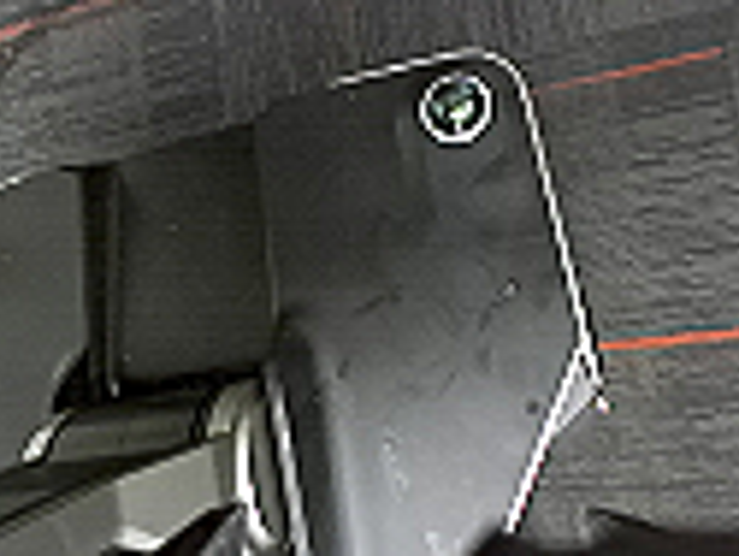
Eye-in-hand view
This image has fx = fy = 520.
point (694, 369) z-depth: 64.8 cm
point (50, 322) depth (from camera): 47.6 cm
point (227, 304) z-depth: 47.4 cm
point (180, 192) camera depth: 51.6 cm
